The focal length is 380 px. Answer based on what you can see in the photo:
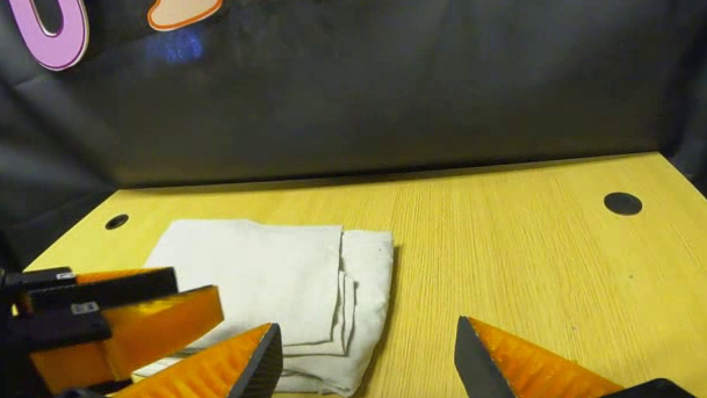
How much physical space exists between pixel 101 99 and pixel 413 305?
0.652m

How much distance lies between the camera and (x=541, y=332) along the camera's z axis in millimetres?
302

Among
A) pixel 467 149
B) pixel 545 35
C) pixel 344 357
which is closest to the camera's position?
pixel 344 357

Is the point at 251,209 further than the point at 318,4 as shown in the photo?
Yes

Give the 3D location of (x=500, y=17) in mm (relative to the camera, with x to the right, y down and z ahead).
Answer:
(191, -262, 399)

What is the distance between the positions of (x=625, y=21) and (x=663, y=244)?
34.0cm

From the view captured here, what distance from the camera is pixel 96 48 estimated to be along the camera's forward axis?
0.482 meters

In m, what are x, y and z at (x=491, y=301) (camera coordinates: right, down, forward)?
(0.142, 0.122, 0.355)

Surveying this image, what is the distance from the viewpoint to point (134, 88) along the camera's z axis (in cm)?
53.5

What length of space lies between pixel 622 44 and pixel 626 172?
0.224m

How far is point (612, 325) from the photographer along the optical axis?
0.277m

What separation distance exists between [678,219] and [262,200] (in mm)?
640

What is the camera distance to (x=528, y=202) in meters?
0.481

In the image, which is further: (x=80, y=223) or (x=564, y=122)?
(x=80, y=223)

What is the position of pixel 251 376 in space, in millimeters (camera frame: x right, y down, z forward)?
(-35, 70, 112)

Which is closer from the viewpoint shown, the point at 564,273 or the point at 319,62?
the point at 564,273

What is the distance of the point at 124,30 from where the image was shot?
46.1cm

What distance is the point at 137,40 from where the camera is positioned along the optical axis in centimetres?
47.3

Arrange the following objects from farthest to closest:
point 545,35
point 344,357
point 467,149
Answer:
point 467,149 > point 545,35 > point 344,357

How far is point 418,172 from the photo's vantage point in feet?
1.989

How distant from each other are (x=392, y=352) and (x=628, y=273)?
0.894 feet

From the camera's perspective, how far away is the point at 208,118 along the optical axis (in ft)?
1.849

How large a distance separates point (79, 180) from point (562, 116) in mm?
964
